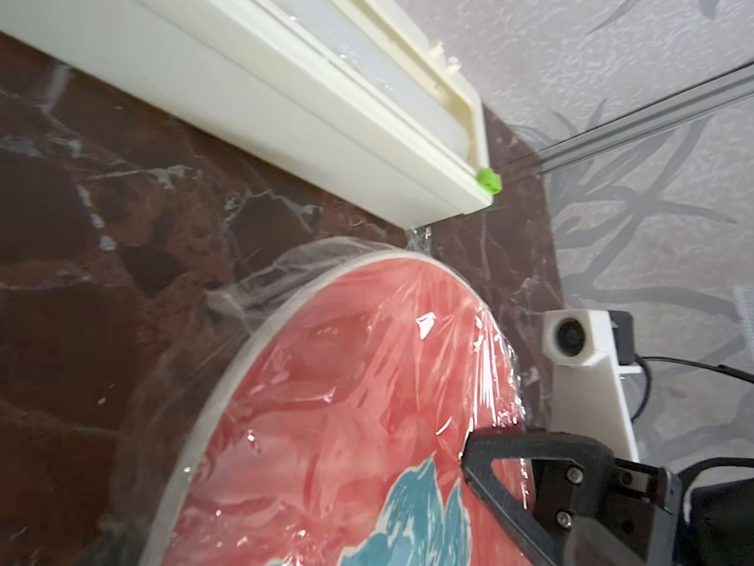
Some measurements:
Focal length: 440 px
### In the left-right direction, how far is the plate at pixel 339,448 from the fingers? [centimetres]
0.5 cm left

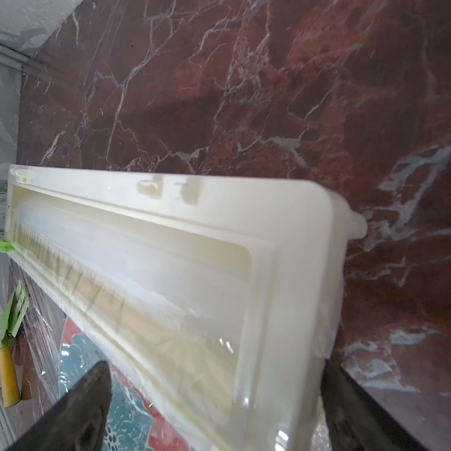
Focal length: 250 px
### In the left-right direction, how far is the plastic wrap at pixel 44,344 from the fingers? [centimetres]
27.8 cm left

